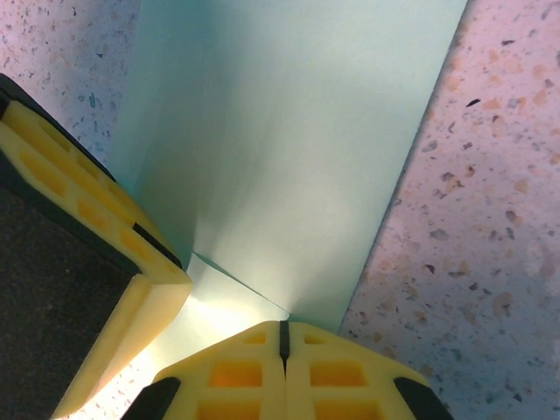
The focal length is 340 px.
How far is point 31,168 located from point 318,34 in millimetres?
73

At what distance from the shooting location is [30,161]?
0.205ft

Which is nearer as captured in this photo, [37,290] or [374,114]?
[37,290]

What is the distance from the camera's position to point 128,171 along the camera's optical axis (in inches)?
4.60

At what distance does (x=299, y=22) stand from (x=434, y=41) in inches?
1.37

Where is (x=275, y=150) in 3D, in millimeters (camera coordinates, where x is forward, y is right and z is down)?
(95, -2, -17)

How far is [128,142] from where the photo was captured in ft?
0.38

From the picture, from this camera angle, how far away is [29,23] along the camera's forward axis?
0.442 ft

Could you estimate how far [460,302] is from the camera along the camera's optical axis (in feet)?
0.26

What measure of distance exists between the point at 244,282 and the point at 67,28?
0.12 meters

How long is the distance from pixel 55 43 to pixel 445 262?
154 millimetres

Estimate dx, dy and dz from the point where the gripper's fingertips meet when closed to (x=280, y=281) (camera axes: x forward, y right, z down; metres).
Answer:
(0.003, -0.002, -0.016)

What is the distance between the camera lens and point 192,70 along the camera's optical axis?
0.10 metres

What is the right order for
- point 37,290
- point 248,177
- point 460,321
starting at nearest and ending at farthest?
point 37,290 → point 460,321 → point 248,177

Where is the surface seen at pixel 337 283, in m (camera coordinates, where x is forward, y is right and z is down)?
(0.090, 0.015, 0.018)

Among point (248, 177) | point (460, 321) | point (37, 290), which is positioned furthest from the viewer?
point (248, 177)

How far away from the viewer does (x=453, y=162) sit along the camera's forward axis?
0.08m

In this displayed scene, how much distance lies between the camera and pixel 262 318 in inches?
3.89

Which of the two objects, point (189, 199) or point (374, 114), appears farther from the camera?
point (189, 199)

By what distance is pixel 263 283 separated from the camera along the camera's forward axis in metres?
0.10

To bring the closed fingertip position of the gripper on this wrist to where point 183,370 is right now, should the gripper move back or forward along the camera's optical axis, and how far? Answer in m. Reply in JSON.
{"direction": "back", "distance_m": 0.028}

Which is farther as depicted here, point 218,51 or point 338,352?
point 218,51

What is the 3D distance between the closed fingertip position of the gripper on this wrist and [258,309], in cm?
1.2

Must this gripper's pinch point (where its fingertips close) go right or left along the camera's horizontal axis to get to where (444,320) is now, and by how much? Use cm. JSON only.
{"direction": "right", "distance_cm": 3.7}

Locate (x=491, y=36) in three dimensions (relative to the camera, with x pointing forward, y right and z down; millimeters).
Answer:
(74, 46, -39)

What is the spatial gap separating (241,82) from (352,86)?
0.105 ft

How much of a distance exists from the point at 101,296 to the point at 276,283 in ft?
0.15
